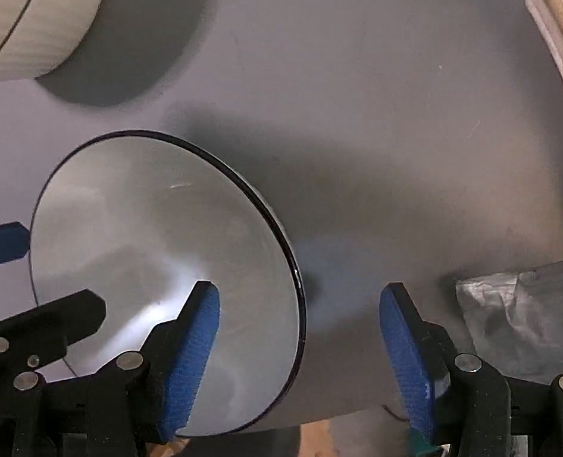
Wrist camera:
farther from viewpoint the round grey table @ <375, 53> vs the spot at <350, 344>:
The spot at <350, 344>.
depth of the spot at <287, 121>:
149 millimetres.
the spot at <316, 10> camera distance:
137 millimetres.
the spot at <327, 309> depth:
160 millimetres.
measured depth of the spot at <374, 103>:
140 millimetres.
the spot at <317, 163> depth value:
150 millimetres.
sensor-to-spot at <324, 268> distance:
158 millimetres.
